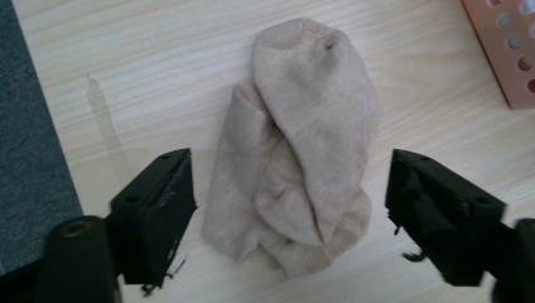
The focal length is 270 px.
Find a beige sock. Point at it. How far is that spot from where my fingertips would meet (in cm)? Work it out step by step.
Where the fingertips would meet: pixel (290, 169), depth ≈ 11.4 cm
Beige sock: pixel (303, 152), depth ≈ 16.8 cm
Ahead = object depth - fingertip depth = 16.8 - 11.4 = 5.4 cm
Right of the fingertips ≈ 1.2 cm
Down from the fingertips ≈ -0.7 cm
Straight-line distance = √(ahead² + right² + down²) = √(5.4² + 1.2² + (-0.7)²) = 5.6 cm
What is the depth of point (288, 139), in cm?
16.9
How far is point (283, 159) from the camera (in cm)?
17.4
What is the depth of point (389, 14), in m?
0.192
